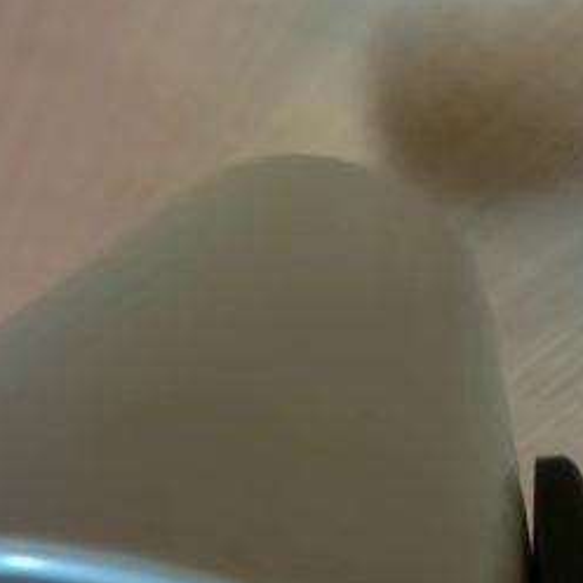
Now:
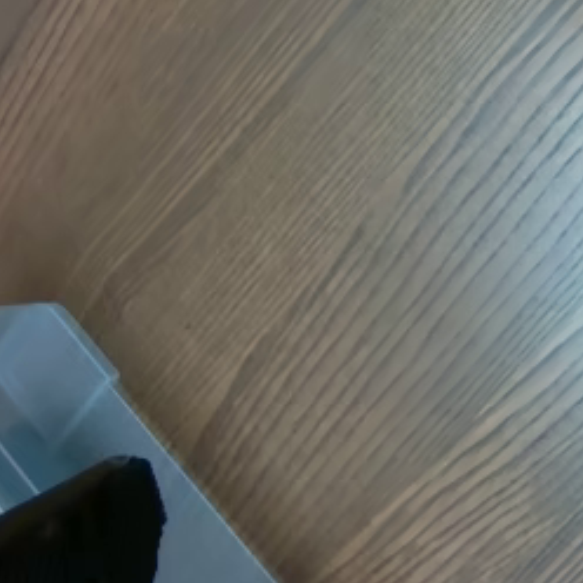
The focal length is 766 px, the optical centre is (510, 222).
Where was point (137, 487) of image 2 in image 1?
on the gripper
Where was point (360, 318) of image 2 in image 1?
[22, 87]
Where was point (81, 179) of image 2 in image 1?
out of view
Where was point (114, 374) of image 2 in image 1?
out of view
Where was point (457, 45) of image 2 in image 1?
out of view
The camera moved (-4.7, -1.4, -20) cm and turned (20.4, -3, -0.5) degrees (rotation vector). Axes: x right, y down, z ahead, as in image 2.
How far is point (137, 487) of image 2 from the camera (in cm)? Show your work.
Match in image 1: it moves with the camera, so can't triangulate
Depth by eye ≈ 9.2 cm
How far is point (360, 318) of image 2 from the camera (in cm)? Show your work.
Match in image 1: (22, 87)
Lens distortion: small
Without the rotation = (22, 87) rotated by (-20.4, 3, 0.5) degrees = (77, 359)
Parallax in x = 77 - 360 = -283 px
Pixels from centre = 77 - 510 = -433 px
Depth = (focal length · move right - pixels from centre · move ahead) / parallax = (766 · (-4.7) - (-433) · (-20)) / (-283) = (-3600.2 - 8660) / (-283) = -12260.2 / (-283) = 43.3 cm
